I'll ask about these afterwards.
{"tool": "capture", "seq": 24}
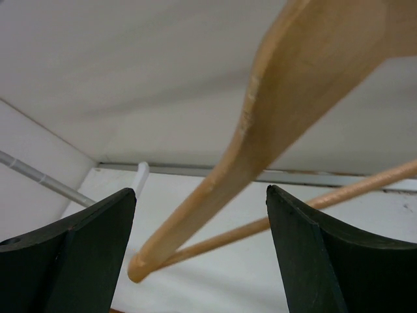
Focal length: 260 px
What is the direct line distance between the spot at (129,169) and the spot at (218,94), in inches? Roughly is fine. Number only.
21
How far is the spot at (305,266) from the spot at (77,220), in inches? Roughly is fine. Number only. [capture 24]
3
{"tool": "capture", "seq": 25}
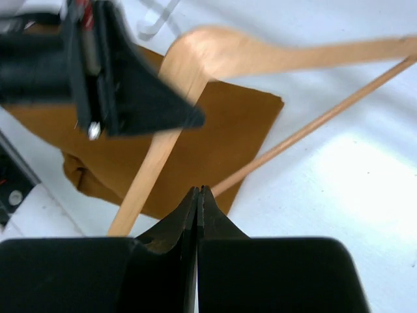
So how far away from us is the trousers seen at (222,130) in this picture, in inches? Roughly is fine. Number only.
16
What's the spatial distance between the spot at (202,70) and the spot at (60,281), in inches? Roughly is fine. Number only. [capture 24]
14
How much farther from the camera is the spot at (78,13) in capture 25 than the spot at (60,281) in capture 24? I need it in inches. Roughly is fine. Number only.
4
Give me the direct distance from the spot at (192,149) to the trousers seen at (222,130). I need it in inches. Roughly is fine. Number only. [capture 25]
2
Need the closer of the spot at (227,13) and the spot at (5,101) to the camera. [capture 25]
spot at (5,101)
